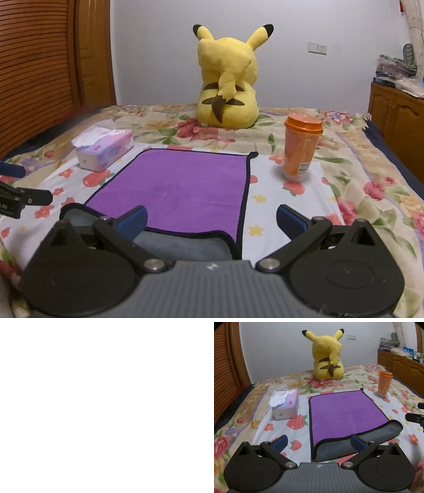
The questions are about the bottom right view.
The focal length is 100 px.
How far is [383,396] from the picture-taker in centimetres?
44.1

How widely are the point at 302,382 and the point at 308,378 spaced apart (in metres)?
0.086

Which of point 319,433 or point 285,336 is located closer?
point 319,433

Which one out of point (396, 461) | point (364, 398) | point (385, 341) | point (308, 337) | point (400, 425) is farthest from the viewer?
point (385, 341)

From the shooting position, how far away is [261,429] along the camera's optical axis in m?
0.324

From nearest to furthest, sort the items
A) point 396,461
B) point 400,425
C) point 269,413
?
point 396,461 < point 400,425 < point 269,413

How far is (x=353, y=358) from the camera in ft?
5.128

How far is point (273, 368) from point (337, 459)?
5.818 feet

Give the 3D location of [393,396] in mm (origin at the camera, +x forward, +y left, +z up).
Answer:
(451, -429, 98)

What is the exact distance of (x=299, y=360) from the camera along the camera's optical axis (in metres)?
1.472

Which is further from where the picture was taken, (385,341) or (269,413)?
(385,341)

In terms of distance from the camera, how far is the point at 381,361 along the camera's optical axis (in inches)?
57.77

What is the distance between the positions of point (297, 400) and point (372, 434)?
320 mm

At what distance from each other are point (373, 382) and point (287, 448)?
0.724 metres

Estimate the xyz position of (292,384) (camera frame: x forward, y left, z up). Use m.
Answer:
(0.729, 0.214, 0.223)

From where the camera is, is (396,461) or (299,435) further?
(299,435)

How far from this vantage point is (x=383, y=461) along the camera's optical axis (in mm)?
54

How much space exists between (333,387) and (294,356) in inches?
48.99

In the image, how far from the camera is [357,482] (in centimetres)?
4.1

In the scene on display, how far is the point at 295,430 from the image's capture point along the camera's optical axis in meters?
0.319

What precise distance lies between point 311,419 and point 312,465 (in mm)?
292

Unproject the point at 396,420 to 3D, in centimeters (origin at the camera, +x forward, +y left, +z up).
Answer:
(25.5, -25.9, -2.6)

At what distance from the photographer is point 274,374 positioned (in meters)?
1.548
